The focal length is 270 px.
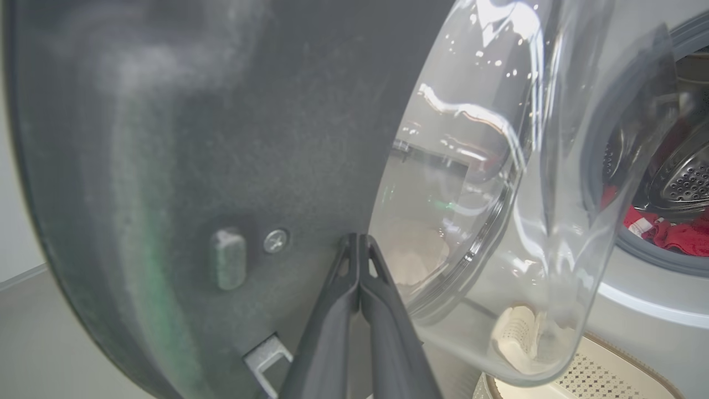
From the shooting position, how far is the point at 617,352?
1.396ft

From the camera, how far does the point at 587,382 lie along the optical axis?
464 mm

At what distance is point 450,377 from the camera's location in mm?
481
